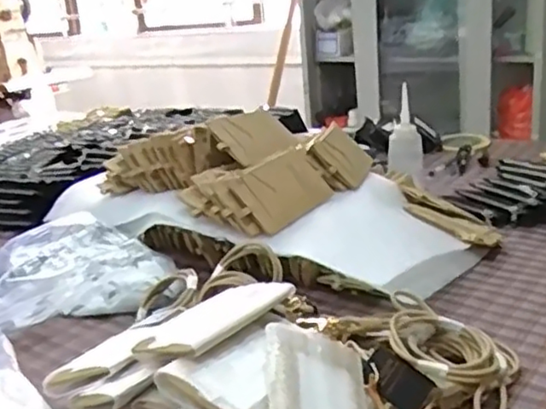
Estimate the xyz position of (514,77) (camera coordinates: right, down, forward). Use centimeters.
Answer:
(73.4, -38.4, 197.4)

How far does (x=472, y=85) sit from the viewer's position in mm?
2017

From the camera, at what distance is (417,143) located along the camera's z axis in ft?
3.004

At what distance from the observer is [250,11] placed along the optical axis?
2.836 meters

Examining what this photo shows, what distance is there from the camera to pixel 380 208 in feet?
2.429

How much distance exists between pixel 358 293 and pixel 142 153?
30.8 centimetres

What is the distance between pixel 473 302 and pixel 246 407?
311 millimetres

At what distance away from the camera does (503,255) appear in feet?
2.453

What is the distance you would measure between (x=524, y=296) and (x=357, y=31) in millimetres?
1701

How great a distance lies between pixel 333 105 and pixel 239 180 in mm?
1817

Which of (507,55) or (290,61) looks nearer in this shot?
(507,55)

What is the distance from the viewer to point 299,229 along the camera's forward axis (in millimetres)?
658

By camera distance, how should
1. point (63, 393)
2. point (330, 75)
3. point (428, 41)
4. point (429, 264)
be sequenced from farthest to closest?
point (330, 75), point (428, 41), point (429, 264), point (63, 393)

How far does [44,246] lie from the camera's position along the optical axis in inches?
30.51

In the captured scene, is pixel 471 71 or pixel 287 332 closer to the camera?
pixel 287 332

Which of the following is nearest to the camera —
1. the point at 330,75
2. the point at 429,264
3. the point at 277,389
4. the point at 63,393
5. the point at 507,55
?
the point at 277,389

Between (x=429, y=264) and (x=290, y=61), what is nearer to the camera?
(x=429, y=264)

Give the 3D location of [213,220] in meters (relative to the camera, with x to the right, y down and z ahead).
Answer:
(-0.062, 0.017, 0.680)

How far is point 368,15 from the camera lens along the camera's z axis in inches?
86.07

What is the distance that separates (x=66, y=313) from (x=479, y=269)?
443 millimetres

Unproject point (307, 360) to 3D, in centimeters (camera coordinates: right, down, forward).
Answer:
(2.4, 10.7, 44.3)

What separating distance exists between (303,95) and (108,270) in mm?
1868

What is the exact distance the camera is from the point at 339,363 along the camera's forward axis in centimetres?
46.0
